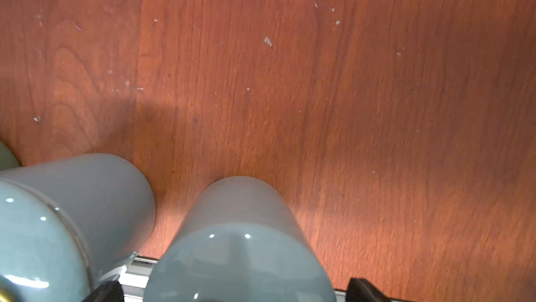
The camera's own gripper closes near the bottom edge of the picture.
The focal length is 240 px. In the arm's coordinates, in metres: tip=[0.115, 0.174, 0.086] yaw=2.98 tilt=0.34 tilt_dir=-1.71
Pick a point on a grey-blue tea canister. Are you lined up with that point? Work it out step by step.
Grey-blue tea canister: at (231, 216)
Going straight down, the gripper lands at: (239, 295)
Offset right in the image: about -0.003 m
Offset up in the image: about 0.031 m
Image right, in the arm's axes = (cos(yaw), sin(yaw)) = (cos(2.98), sin(2.98)) = (-0.987, 0.161)
Image up, in the arm's axes = (-sin(yaw), cos(yaw)) = (-0.161, -0.987)
Move = offset right * image right + offset up * image up = -0.003 * (-0.987, 0.161) + 0.031 * (-0.161, -0.987) = (-0.002, -0.031) m
Goal = tip + move = (0.115, 0.174) + (-0.002, -0.031) = (0.113, 0.143) m
Length of the move = sqrt((-0.002)^2 + (-0.031)^2) = 0.031 m
Lined up (within 0.02 m)? 0.031 >= 0.02, so no
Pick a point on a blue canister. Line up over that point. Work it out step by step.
Blue canister: at (19, 223)
Going straight down, the gripper lands at: (239, 295)
Offset right in the image: about -0.080 m
Offset up in the image: about 0.031 m
Image right, in the arm's axes = (cos(yaw), sin(yaw)) = (cos(2.98), sin(2.98)) = (-0.987, 0.161)
Image up, in the arm's axes = (-sin(yaw), cos(yaw)) = (-0.161, -0.987)
Move = offset right * image right + offset up * image up = -0.080 * (-0.987, 0.161) + 0.031 * (-0.161, -0.987) = (0.074, -0.043) m
Goal = tip + move = (0.115, 0.174) + (0.074, -0.043) = (0.189, 0.131) m
Length of the move = sqrt(0.074^2 + (-0.043)^2) = 0.086 m
Lined up before moving (within 0.02 m)? 0.086 >= 0.02, so no
